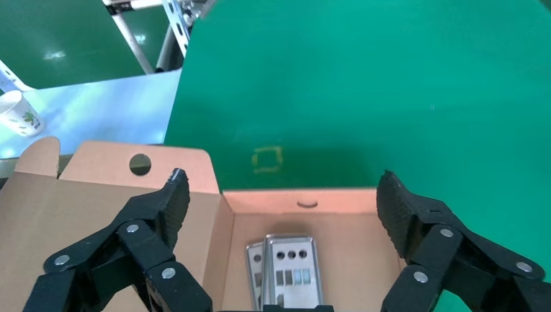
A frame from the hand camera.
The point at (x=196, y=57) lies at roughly 575 millimetres from the camera.
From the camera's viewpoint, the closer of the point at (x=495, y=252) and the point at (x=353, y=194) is the point at (x=495, y=252).
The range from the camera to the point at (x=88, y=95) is 896 millimetres.
